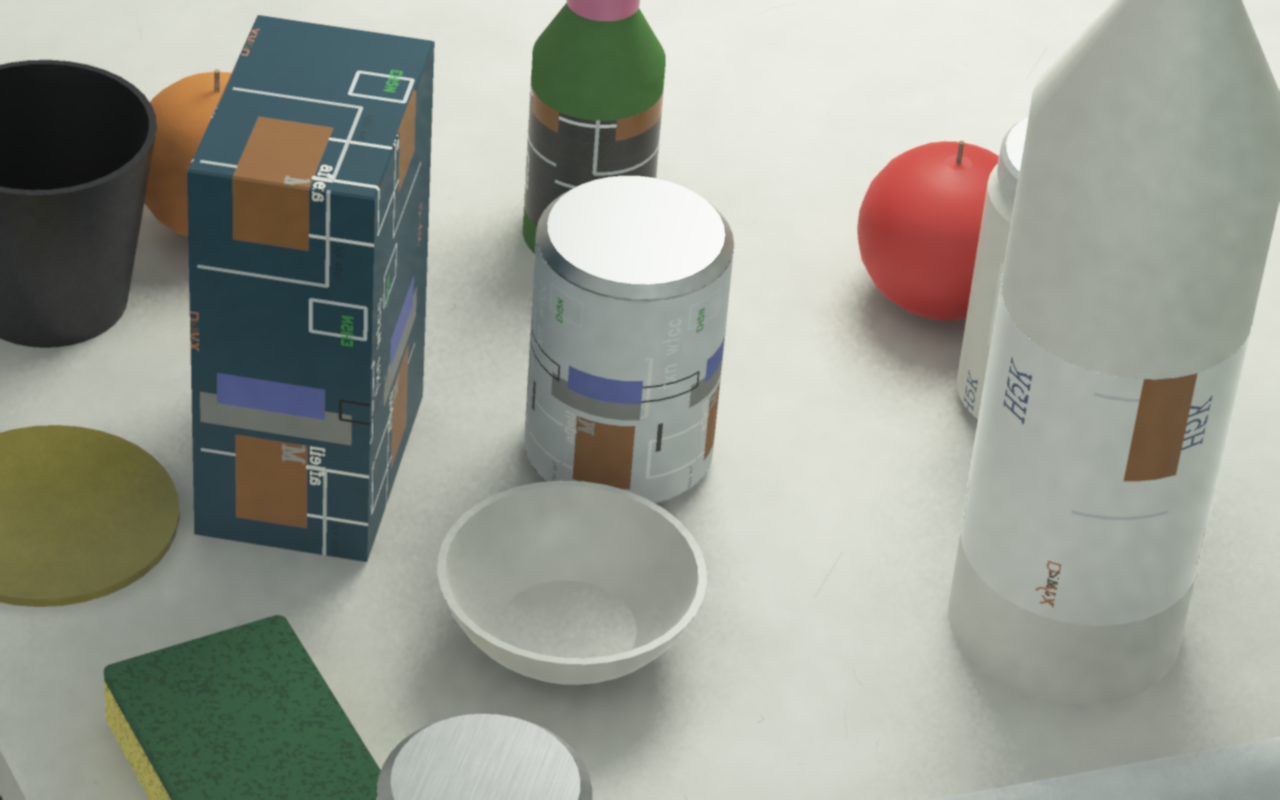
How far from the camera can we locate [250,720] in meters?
1.242

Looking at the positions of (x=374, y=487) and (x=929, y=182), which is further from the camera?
(x=929, y=182)

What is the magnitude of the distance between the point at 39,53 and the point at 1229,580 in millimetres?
581

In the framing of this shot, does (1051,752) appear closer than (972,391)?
Yes

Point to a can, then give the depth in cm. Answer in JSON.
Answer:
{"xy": [627, 336], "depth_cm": 131.9}

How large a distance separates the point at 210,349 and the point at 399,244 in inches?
3.09

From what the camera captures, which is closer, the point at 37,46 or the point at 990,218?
the point at 990,218

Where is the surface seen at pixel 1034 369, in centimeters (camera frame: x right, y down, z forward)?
(13.5, -1.0, 123.0)

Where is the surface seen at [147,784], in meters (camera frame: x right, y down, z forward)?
(-0.171, 0.133, 1.241)

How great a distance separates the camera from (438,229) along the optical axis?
150.7cm

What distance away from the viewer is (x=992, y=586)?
1297mm

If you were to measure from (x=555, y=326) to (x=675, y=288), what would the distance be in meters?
0.051

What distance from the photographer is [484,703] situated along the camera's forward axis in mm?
1293

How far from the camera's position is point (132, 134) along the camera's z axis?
1428 millimetres

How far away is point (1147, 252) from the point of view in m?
1.179

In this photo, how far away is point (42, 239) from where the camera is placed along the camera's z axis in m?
1.384

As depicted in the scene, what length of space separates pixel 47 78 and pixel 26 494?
0.182m

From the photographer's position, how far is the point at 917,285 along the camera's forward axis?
144.6 cm
